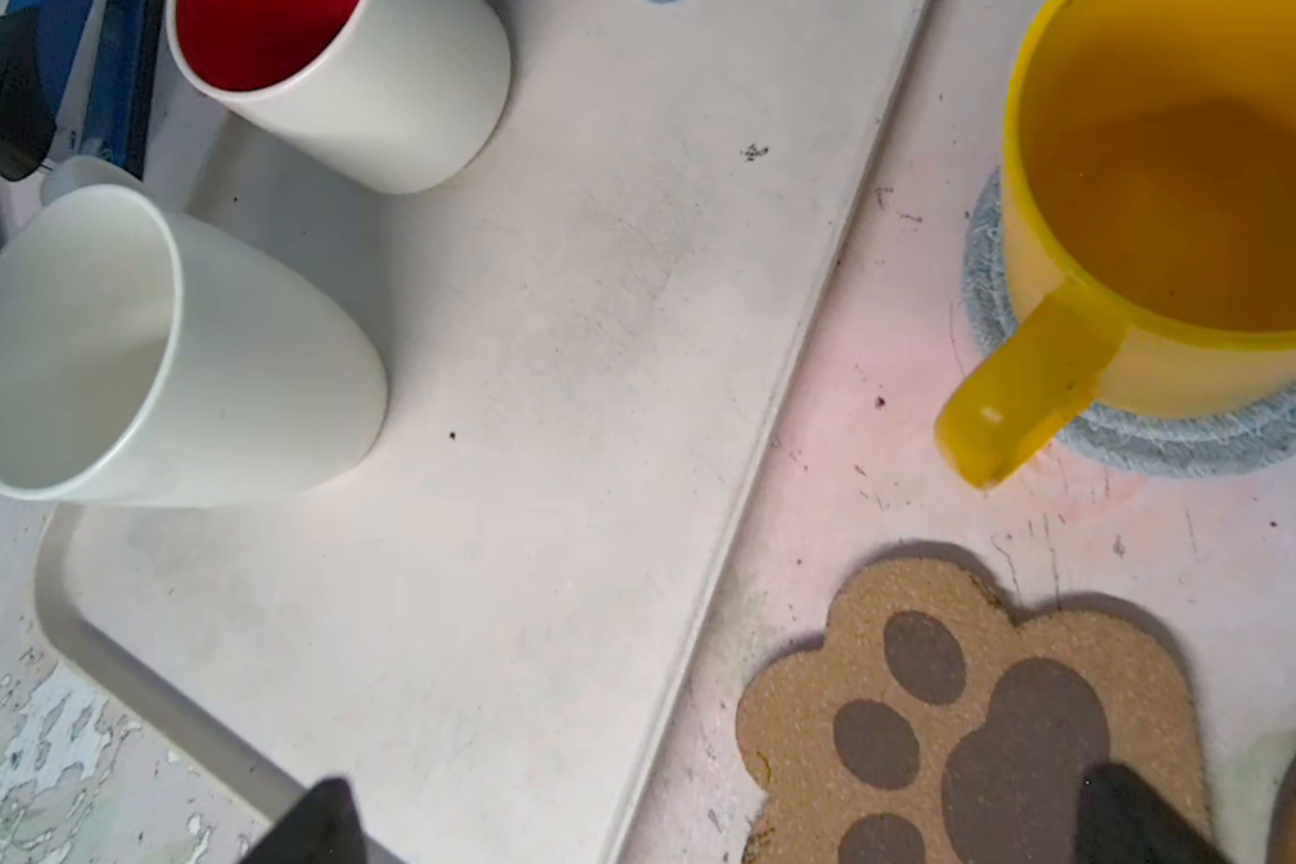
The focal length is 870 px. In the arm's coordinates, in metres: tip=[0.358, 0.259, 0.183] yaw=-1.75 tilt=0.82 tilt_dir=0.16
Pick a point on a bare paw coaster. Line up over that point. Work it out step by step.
Bare paw coaster: at (924, 737)
Spot straight below the gripper: (897, 687)
Offset right in the image ≈ 0.006 m
Offset up in the image ≈ -0.012 m
Image right, in the arm's axes = (cos(yaw), sin(yaw)) = (cos(-1.75), sin(-1.75)) = (-0.178, -0.984)
Image up, in the arm's axes = (-sin(yaw), cos(yaw)) = (0.984, -0.178)
Move = offset right * image right + offset up * image up = 0.006 * (-0.178, -0.984) + (-0.012) * (0.984, -0.178) = (-0.013, -0.004) m
Target = tip + move = (0.358, 0.259) + (-0.013, -0.004) = (0.345, 0.255) m
Length of the move = sqrt((-0.013)^2 + (-0.004)^2) = 0.014 m
Lined up to begin with (within 0.02 m)? 0.014 < 0.02, so yes
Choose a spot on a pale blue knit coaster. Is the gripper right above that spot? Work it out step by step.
Pale blue knit coaster: at (1232, 442)
Spot straight below the gripper: (897, 687)
Offset right in the image ≈ 0.090 m
Offset up in the image ≈ 0.058 m
Image right, in the arm's axes = (cos(yaw), sin(yaw)) = (cos(-1.75), sin(-1.75)) = (-0.178, -0.984)
Image up, in the arm's axes = (-sin(yaw), cos(yaw)) = (0.984, -0.178)
Move = offset right * image right + offset up * image up = 0.090 * (-0.178, -0.984) + 0.058 * (0.984, -0.178) = (0.041, -0.099) m
Target = tip + move = (0.358, 0.259) + (0.041, -0.099) = (0.399, 0.160) m
Length of the move = sqrt(0.041^2 + (-0.099)^2) = 0.107 m
Lined up (within 0.02 m)? 0.107 >= 0.02, so no
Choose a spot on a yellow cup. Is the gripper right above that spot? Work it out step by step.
Yellow cup: at (1274, 78)
Spot straight below the gripper: (897, 687)
Offset right in the image ≈ 0.099 m
Offset up in the image ≈ 0.126 m
Image right, in the arm's axes = (cos(yaw), sin(yaw)) = (cos(-1.75), sin(-1.75)) = (-0.178, -0.984)
Image up, in the arm's axes = (-sin(yaw), cos(yaw)) = (0.984, -0.178)
Move = offset right * image right + offset up * image up = 0.099 * (-0.178, -0.984) + 0.126 * (0.984, -0.178) = (0.106, -0.120) m
Target = tip + move = (0.358, 0.259) + (0.106, -0.120) = (0.464, 0.139) m
Length of the move = sqrt(0.106^2 + (-0.120)^2) = 0.160 m
Lined up (within 0.02 m)? 0.160 >= 0.02, so no
